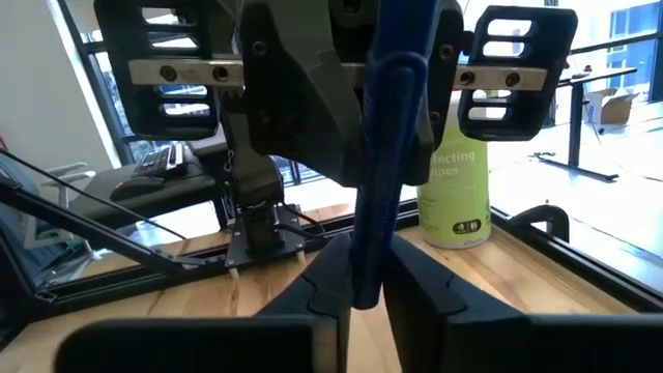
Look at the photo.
Q: Which of these two is further from the camera: the blue handle at x=368, y=260, the spot at x=622, y=261?
A: the spot at x=622, y=261
Q: If you measured straight from the spot at x=113, y=159 to the blue handle at x=368, y=260 with a ruler, what would you get? (in centimetres) No need to be exact. Don't use digits.
A: three hundred sixty-one centimetres
Q: Range to the spot at x=35, y=95? (in centimetres) No need to be exact. Don't use digits.
A: two hundred seventy-two centimetres
Q: what is distance of the spot at x=113, y=159 to the camera
(in centimetres) No need to be exact. Don't use digits.
A: three hundred four centimetres
Q: The spot at x=646, y=163 is how far from the camera? (in centimetres) No need to be exact. Don't use digits.
A: two hundred sixty-two centimetres
